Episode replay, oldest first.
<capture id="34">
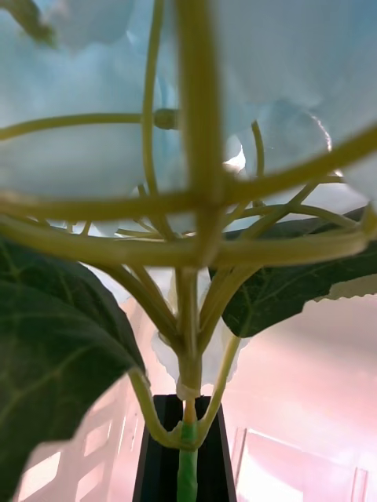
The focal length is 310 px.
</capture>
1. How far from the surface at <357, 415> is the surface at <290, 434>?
3.7 cm
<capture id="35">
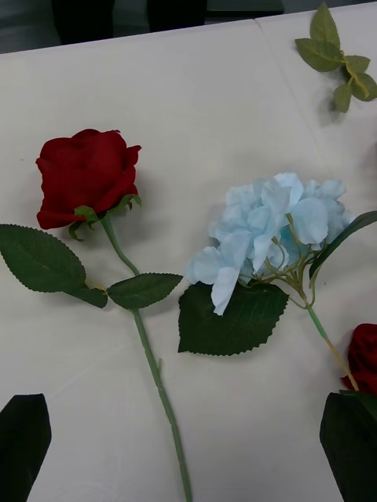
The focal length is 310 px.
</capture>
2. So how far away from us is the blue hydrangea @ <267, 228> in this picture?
22.7 cm
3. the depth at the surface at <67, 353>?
25.2 cm
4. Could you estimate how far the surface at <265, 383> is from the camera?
28.6 cm
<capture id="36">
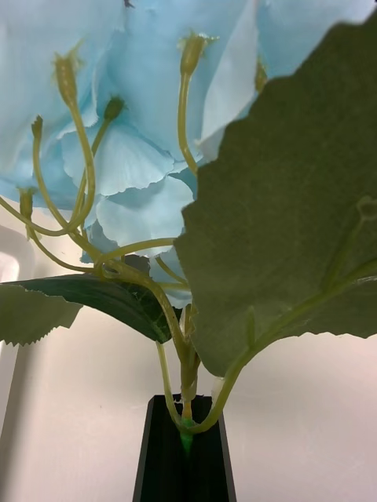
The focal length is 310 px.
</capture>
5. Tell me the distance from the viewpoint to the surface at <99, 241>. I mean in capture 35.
27.5 cm
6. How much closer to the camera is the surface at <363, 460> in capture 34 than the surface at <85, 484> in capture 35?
8.1 cm
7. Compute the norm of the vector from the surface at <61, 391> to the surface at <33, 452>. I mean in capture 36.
5.1 cm
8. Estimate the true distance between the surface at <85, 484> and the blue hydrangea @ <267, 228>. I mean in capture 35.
24.3 cm
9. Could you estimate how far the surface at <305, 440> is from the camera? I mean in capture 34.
16.5 cm
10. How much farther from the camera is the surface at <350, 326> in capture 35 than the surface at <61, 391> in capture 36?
5.9 cm
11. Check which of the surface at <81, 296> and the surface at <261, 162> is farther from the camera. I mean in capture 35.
The surface at <261, 162>
